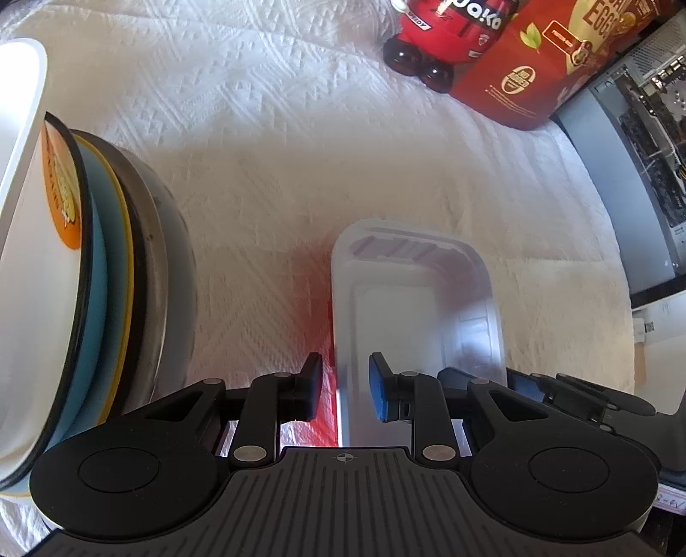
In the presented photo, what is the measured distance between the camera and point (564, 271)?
0.308 meters

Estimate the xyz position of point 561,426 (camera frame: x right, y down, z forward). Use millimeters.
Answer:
(54, 36, 62)

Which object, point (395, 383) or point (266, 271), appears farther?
point (266, 271)

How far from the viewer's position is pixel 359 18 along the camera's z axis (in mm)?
269

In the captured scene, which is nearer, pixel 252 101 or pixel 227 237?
pixel 227 237

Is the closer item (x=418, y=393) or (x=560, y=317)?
(x=418, y=393)

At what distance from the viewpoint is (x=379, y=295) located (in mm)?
189

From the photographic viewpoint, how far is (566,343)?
280 millimetres

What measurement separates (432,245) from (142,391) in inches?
6.56

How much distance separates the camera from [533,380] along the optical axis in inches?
6.92

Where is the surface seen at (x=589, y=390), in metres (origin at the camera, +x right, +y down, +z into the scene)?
(0.163, 0.072, 0.160)

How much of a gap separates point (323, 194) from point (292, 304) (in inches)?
3.17

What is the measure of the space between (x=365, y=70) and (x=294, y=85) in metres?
0.084

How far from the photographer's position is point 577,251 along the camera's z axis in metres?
0.332

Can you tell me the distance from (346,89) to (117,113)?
0.652 feet

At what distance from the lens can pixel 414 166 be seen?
0.258 m

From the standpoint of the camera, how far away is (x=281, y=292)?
187 mm
